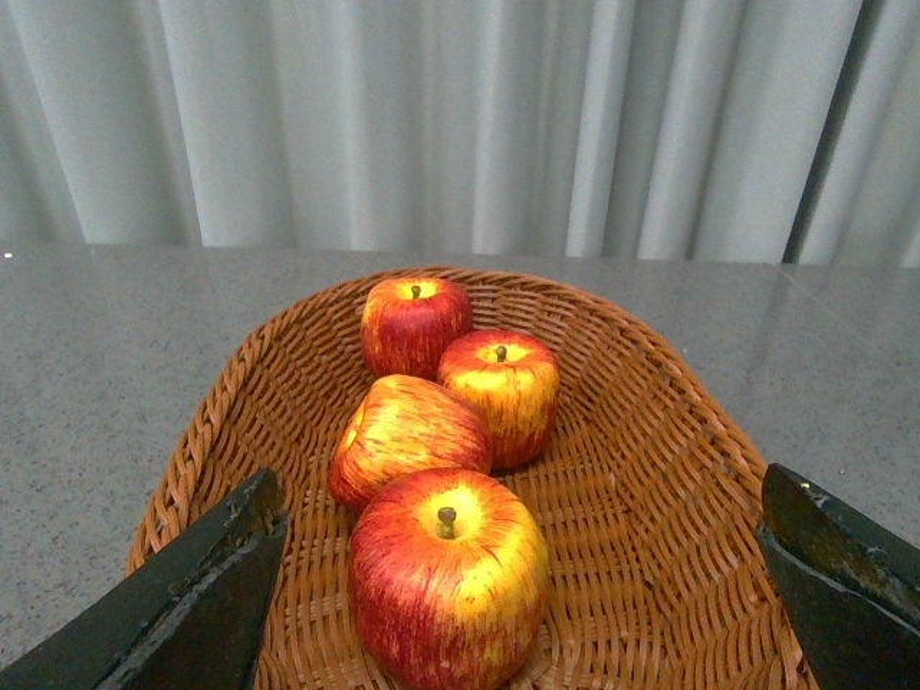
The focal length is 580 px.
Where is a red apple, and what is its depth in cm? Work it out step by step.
Pixel: (413, 316)
Endpoints: (361, 329), (472, 329)
Span in the image = 472 - 361 = 111 px
Real span: about 6.5 cm
Distance = focal length * real span / span in the image = 580 * 6.5 / 111 = 34.0 cm
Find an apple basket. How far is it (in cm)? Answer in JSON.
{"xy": [640, 492], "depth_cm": 28.3}
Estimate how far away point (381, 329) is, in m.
0.331
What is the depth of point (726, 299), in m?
0.547
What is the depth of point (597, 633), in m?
0.227
